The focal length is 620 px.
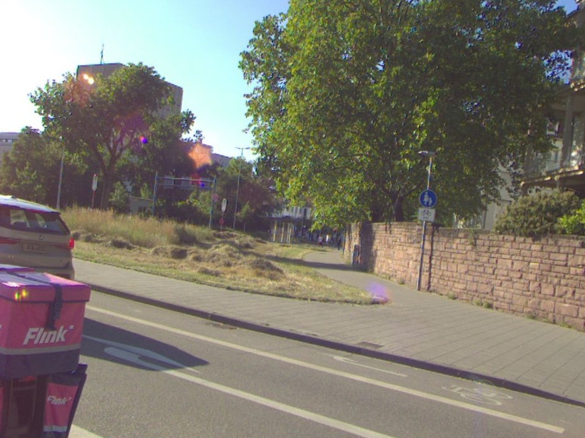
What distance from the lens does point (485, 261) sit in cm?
1870

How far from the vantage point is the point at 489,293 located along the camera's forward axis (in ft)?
60.4

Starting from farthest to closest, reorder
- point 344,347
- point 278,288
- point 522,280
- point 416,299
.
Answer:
point 416,299 > point 522,280 > point 278,288 > point 344,347

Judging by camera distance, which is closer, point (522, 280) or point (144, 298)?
point (144, 298)

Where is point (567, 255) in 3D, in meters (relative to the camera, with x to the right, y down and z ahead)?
(6.90, 0.90, 15.99)

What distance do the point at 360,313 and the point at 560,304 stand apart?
599cm

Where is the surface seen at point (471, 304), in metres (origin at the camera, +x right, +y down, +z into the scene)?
(5.40, 2.49, 19.06)

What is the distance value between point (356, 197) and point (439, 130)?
14134mm

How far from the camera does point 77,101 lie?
40164 millimetres

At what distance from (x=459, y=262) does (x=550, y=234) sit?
3609 mm

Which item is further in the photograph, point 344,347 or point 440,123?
point 440,123

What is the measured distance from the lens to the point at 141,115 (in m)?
40.2

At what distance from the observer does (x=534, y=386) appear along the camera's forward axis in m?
8.41

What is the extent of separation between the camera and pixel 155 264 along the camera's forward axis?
1868 cm

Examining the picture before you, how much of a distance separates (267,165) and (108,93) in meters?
14.3

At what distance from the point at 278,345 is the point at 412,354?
6.76ft

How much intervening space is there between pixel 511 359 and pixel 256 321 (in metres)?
4.25

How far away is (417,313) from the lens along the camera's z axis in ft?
48.2

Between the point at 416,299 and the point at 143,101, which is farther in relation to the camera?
the point at 143,101

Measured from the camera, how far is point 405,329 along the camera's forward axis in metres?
11.9

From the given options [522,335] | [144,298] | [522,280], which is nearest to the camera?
[144,298]

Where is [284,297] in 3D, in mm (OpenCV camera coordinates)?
(-194, 1761, 14445)

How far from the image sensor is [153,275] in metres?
15.8
